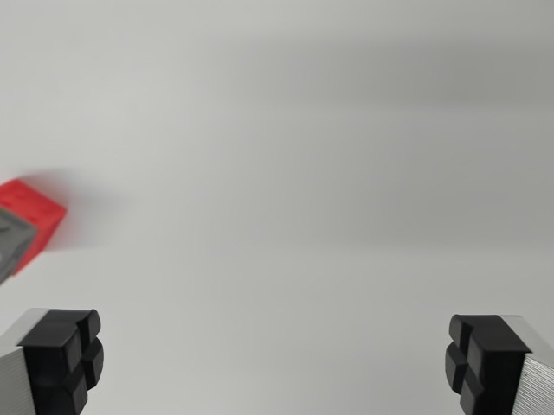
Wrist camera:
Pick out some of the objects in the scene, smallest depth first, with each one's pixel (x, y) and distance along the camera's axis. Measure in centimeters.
1. gray block: [16, 234], 34.4 cm
2. red block: [17, 198], 38.5 cm

